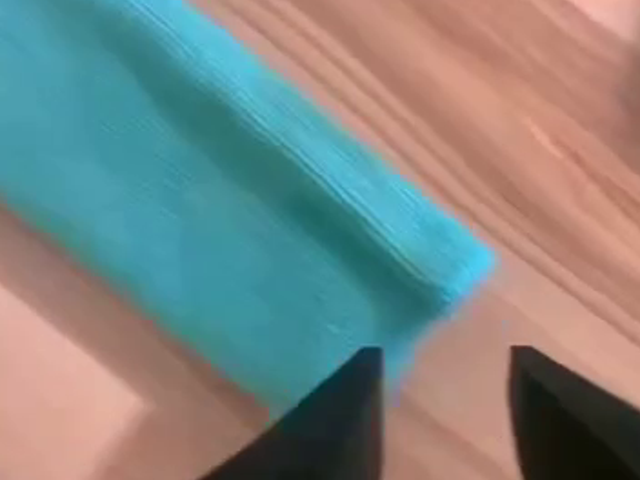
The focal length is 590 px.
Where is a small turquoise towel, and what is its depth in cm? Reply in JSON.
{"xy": [24, 50], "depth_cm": 16.9}
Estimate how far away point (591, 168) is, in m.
0.164
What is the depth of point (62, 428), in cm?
17.3
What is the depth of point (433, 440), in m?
0.170
